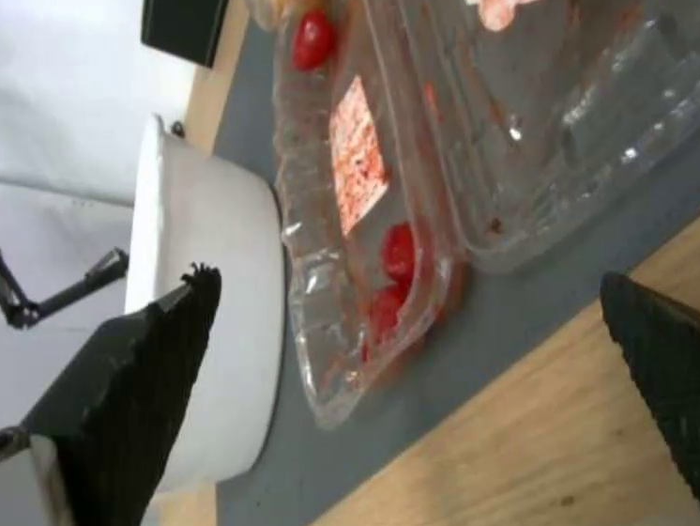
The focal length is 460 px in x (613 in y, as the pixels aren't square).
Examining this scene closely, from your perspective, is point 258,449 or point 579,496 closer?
point 579,496

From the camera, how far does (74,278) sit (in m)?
1.063

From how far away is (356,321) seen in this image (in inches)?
8.35

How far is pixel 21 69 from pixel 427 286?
0.874 m

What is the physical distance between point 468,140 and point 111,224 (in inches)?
39.09

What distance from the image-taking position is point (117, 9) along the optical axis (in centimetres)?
73.5

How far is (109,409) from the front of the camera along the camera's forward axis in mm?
80

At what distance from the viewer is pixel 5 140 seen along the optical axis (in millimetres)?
872

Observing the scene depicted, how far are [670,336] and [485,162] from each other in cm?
8.0

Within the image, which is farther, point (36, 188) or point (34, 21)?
point (36, 188)

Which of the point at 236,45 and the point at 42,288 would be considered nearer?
the point at 236,45

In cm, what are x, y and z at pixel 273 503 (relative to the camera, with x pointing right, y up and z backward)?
(-5.7, -13.5, -34.3)

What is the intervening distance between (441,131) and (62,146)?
937 mm

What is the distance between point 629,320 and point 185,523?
62.8 cm

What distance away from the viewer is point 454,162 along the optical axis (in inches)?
6.53

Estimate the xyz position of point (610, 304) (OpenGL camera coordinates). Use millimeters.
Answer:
(68, -8, -116)

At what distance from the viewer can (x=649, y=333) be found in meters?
0.098

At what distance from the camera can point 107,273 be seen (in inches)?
34.19

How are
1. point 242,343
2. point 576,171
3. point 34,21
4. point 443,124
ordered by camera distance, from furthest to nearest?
point 34,21 → point 242,343 → point 443,124 → point 576,171

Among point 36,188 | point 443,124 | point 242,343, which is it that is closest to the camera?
point 443,124

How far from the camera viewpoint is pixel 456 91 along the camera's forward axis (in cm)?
17.1

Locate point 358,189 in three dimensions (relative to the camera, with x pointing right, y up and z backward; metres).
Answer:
(0.005, 0.027, -0.221)
